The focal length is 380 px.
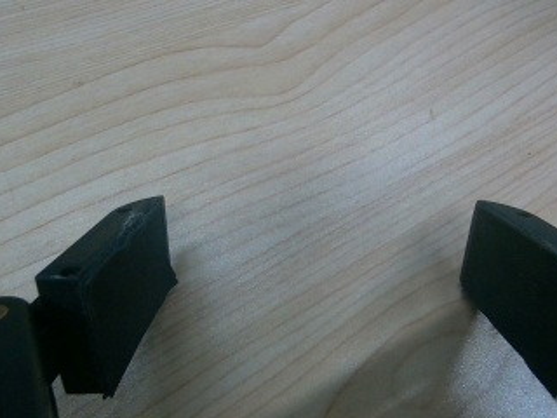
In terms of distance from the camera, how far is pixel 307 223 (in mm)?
109

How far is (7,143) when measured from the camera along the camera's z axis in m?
0.12

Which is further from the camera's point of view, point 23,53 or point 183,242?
point 23,53

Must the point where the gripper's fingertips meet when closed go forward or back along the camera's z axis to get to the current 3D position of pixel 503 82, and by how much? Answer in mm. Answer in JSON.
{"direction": "forward", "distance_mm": 20}

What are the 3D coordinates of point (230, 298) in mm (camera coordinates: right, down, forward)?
(-13, 24, 99)

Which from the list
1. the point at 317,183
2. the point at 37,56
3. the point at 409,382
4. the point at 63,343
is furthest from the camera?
the point at 37,56

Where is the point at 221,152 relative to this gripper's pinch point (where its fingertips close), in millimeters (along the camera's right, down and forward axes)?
(-29, -26, 7)

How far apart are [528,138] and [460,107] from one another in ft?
0.08

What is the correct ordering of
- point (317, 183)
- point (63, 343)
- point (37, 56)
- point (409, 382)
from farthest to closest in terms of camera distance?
point (37, 56)
point (317, 183)
point (409, 382)
point (63, 343)

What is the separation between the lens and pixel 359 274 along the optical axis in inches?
4.03

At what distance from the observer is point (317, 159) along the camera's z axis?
0.390 feet

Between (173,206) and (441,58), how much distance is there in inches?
4.34

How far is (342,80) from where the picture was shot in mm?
134

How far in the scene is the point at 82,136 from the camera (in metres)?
0.12

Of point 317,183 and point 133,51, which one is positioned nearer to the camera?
point 317,183

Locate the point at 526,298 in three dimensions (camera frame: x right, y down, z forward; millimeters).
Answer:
(48, 17, 72)

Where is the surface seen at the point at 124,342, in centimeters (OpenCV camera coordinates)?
(-2.9, 2.5, 7.0)

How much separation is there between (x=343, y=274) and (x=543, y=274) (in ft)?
0.15

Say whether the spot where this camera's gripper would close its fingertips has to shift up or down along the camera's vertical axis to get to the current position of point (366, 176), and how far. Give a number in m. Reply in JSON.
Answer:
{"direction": "up", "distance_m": 0.017}

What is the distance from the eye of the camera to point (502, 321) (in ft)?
0.26

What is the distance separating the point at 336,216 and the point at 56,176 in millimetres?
87

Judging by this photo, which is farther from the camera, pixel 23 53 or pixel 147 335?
pixel 23 53

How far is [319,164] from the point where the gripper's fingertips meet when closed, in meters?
0.02

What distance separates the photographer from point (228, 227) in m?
0.11

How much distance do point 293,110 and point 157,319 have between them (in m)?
0.08

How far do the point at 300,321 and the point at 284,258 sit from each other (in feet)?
0.06

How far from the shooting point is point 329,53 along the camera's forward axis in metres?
0.14
